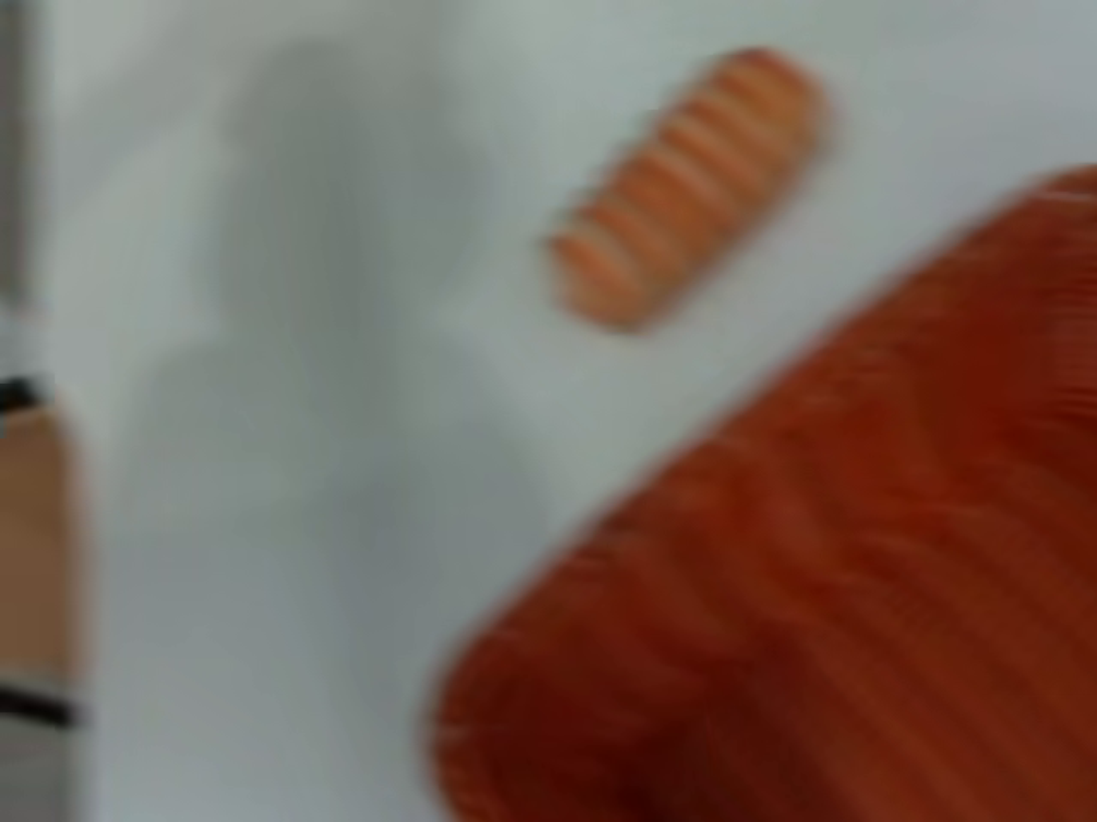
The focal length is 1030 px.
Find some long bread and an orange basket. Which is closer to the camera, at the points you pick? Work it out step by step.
Long bread: pixel (686, 187), depth: about 42.0 cm
Orange basket: pixel (823, 584), depth: about 36.8 cm
Comparison: 36.8 < 42.0
Closer to the camera: orange basket
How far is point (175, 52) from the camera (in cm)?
56.7
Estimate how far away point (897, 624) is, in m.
0.361
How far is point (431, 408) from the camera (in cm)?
44.3
